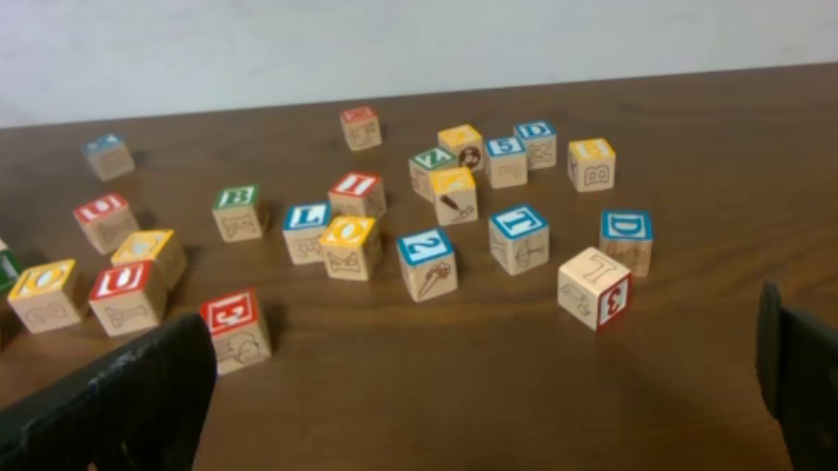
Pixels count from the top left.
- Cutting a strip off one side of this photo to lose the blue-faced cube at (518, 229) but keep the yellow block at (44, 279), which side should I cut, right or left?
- Right.
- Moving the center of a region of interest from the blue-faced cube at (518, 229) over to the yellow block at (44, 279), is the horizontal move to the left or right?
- Left.
